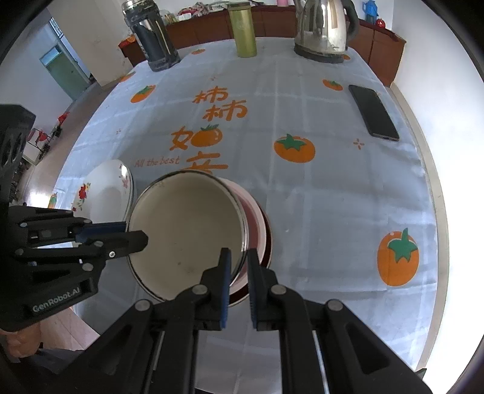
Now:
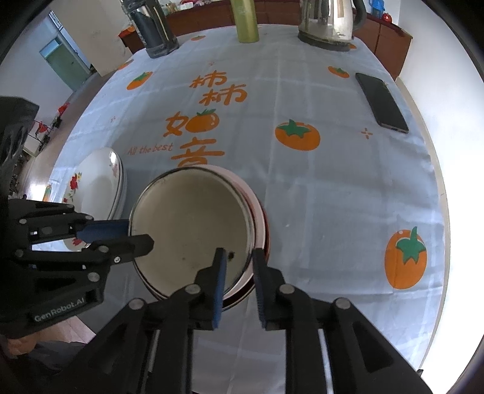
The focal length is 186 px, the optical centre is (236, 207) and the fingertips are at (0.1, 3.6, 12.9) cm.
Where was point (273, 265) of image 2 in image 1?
[272, 266]
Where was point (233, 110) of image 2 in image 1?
[235, 125]
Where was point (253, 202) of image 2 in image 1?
[255, 210]
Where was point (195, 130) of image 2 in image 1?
[200, 145]
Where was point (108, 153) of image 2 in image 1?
[118, 165]
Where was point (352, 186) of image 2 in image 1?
[346, 193]
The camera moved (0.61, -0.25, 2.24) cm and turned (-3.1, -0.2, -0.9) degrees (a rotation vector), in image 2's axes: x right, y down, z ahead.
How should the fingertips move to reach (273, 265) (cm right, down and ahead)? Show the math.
Match in image 1: (272, 266)
Lens distortion: small
With the camera's turn undone = (272, 266) rotated by (3.1, 0.2, 0.9) degrees = (271, 256)
Shift in y = 256 - 265 = -9 px, too small to triangulate
Depth ≈ 18.8 cm
Right of the camera ≈ 3.9 cm
Down from the camera ≈ 6.2 cm
Offset = (right, down, depth) - fingertips = (3.9, 6.2, 18.8) - (0.1, 3.6, 12.9) = (3.8, 2.6, 5.9) cm
Between the fingers? no
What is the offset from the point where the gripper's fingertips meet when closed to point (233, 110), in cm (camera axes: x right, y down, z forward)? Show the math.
Match in image 1: (235, 125)
Lens distortion: too large to triangulate
Depth ≈ 26.8 cm
Right of the camera ≈ -0.5 cm
Down from the camera ≈ -15.5 cm
Offset = (right, down, depth) - fingertips = (-0.5, -15.5, 26.8) - (0.1, 3.6, 12.9) = (-0.6, -19.1, 13.9) cm
Between the fingers? no
